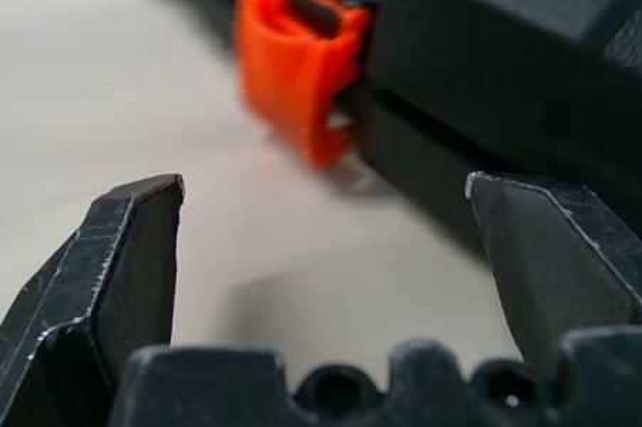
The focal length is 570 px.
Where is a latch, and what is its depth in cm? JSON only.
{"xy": [299, 61], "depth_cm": 11.8}
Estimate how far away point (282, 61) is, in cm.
12.1
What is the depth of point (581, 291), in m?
0.07
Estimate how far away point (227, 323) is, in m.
0.11
